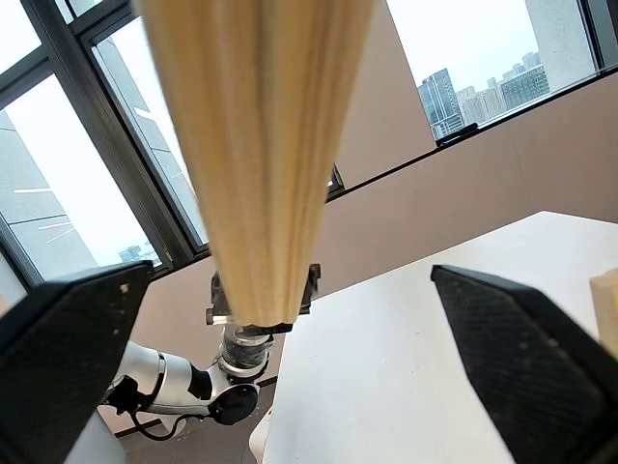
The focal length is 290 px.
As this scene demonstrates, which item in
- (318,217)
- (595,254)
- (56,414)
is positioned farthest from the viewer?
(595,254)

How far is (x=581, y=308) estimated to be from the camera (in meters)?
0.431

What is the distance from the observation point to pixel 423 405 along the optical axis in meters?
0.405

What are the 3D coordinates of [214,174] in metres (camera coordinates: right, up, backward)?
(-0.025, 0.021, -0.082)

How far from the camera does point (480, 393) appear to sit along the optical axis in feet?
0.242

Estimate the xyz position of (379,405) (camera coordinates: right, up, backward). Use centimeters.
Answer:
(11.1, -23.2, -43.7)

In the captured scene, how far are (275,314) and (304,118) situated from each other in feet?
0.347

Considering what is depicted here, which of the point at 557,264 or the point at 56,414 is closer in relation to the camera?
the point at 56,414

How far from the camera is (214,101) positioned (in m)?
0.067

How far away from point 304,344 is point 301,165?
2.132 ft

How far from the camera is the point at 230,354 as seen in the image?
42.0 cm

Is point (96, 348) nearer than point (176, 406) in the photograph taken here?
Yes

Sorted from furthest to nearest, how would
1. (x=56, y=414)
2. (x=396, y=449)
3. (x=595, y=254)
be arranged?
(x=595, y=254), (x=396, y=449), (x=56, y=414)

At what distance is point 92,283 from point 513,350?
9.2cm

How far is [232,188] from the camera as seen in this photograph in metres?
0.086

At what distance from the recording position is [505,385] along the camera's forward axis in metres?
0.063

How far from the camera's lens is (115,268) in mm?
76

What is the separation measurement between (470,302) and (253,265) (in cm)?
7.6

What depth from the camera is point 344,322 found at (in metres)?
0.691

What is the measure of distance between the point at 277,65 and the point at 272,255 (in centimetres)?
6.5

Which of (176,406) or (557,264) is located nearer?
(176,406)

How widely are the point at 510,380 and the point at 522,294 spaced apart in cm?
1.8

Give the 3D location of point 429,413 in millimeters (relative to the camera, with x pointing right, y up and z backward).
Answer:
(165, -218, -391)
